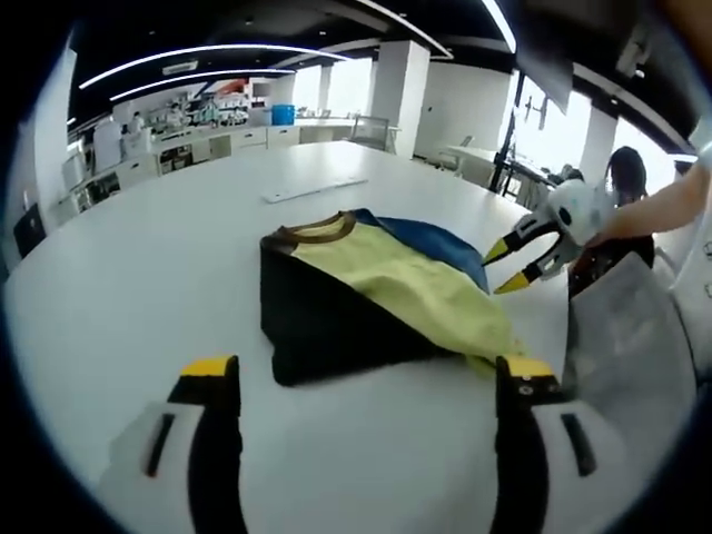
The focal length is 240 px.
distance from camera to point <195, 146>? (Unit: m)
Answer: 3.353
I want to know how far point <414, 114> is from the camera. (Unit: m)
Answer: 4.023
Report the depth value at point <417, 228>. (Unit: m)
Answer: 0.385
Point <478, 180> and point <195, 146>: distance? (Unit: m)
Answer: 5.010
From this vantage point, how far off is point <478, 180>? (Unit: m)
Answer: 2.382
Which one is more distant from the lens: point <263, 275> or point <414, 238>?
Answer: point <414, 238>
i need the depth for point <279, 375>
(Unit: m)
Answer: 0.174
